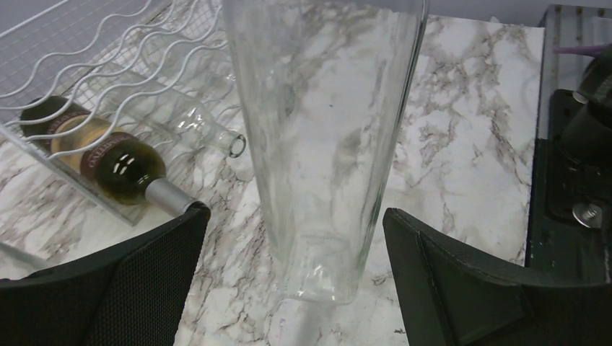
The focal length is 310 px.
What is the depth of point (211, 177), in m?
0.39
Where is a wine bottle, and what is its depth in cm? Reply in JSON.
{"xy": [122, 165], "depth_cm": 32.9}
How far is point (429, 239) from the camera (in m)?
0.10
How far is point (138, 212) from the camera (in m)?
0.38
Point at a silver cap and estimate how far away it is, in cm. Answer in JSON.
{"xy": [164, 194], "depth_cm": 31.6}
